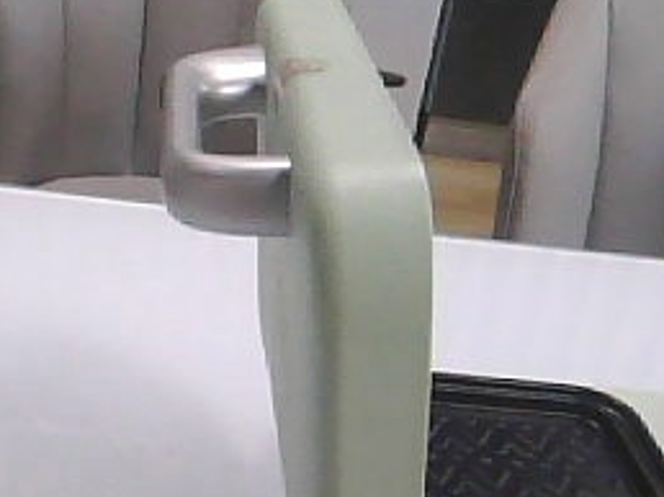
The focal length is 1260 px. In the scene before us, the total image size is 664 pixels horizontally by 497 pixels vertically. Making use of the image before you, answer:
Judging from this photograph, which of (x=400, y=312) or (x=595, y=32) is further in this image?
(x=595, y=32)

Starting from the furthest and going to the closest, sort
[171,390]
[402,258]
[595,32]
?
[595,32]
[171,390]
[402,258]

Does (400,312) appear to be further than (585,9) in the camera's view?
No

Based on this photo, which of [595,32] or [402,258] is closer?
[402,258]

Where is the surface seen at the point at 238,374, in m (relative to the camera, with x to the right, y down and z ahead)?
(-0.053, 0.072, 0.713)

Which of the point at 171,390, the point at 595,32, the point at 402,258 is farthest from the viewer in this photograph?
the point at 595,32

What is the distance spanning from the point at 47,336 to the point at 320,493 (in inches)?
16.03

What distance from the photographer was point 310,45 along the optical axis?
1.433ft

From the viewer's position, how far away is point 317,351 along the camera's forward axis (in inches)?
12.95

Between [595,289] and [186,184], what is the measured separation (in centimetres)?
59.0

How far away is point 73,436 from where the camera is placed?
627mm

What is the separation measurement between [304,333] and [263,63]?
155 mm

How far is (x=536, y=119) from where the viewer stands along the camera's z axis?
4.390 feet

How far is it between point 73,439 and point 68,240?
0.24 metres

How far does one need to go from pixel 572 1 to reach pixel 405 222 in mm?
1140

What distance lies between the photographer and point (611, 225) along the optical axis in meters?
1.45

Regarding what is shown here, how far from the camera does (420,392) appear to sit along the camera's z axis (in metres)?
0.33

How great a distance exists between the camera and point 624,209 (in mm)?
1450

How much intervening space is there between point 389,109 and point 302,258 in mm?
59

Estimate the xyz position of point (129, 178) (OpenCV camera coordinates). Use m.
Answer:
(-0.288, -0.099, 1.793)

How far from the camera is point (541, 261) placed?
0.94 m

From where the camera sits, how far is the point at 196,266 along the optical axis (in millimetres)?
837

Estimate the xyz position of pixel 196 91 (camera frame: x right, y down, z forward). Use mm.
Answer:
(-47, -55, 443)
